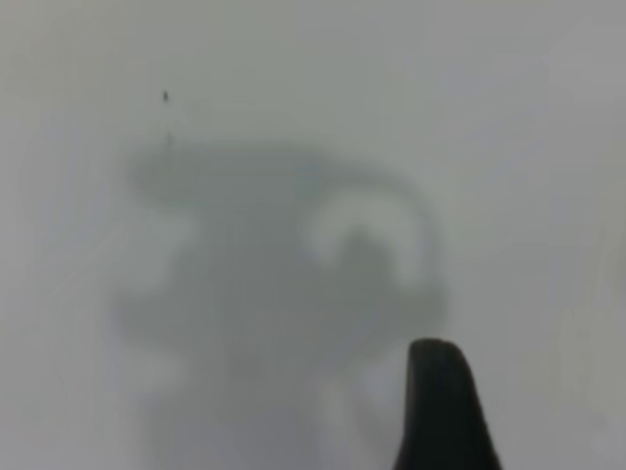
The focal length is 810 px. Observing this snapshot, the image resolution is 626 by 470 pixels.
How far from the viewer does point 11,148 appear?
0.415m

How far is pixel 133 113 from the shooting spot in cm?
41.4

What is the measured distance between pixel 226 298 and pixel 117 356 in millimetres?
64

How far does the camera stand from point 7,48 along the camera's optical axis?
16.30 inches

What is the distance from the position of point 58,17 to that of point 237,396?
8.44 inches

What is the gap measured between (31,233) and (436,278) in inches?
8.20

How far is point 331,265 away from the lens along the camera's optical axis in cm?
41.4

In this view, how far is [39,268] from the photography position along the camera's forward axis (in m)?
0.417

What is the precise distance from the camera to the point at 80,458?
419 millimetres

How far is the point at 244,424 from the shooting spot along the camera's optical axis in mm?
417

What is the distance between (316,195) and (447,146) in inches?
2.79

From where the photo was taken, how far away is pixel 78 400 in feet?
1.372

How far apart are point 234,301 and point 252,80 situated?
0.114 metres

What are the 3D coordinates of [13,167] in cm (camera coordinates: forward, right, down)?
(41.6, -15.3, -3.5)

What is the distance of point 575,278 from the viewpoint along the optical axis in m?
0.411

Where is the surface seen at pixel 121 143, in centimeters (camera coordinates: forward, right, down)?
(41.4, -9.8, -4.7)

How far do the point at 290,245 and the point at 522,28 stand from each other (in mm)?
160

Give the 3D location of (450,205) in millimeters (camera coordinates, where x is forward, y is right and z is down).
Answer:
(412, 70, -15)
